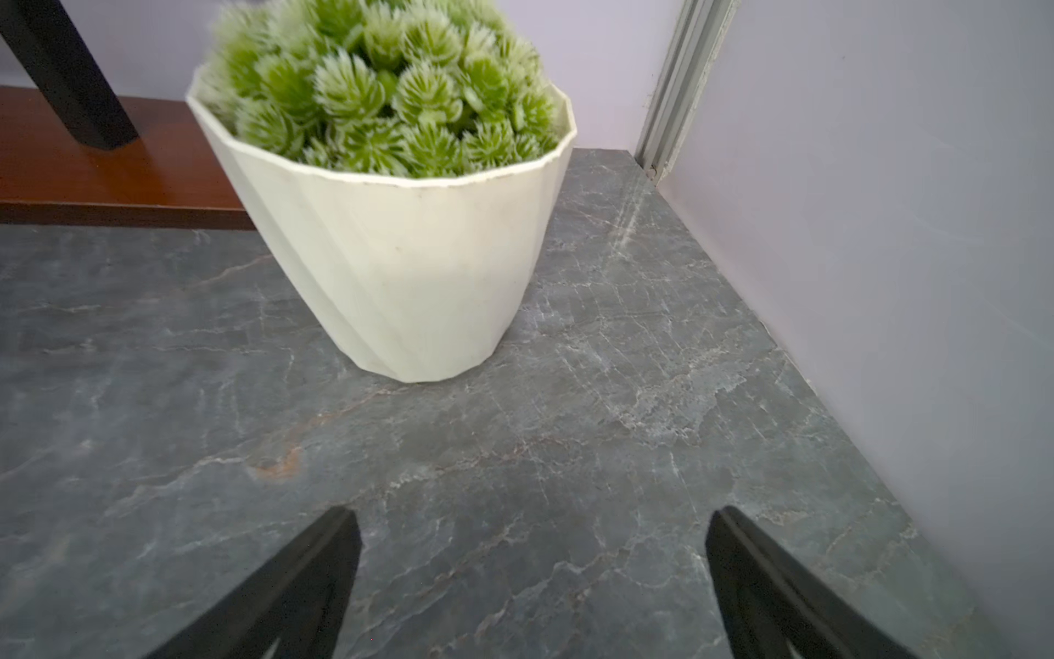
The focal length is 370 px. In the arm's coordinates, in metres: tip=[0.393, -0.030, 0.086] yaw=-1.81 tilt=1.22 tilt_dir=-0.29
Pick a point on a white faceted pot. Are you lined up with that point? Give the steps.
White faceted pot: at (399, 256)
Going straight down, the gripper lands at: (501, 594)
Error right in the picture ≈ -0.047 m
Error up in the picture ≈ 0.069 m
Picture right, in the arm's axes = (cos(yaw), sin(yaw)) = (cos(-1.81), sin(-1.81)) = (-0.237, -0.972)
Picture up, in the arm's axes = (-sin(yaw), cos(yaw)) = (0.972, -0.237)
Move = error right * picture right + error up * picture up = -0.047 * (-0.237, -0.972) + 0.069 * (0.972, -0.237) = (0.078, 0.029) m
New position = tip + move = (0.393, -0.030) + (0.078, 0.029) = (0.471, -0.001) m
Distance to move = sqrt(0.078^2 + 0.029^2) = 0.083 m
Lined up (within 0.02 m)? 0.083 >= 0.02, so no
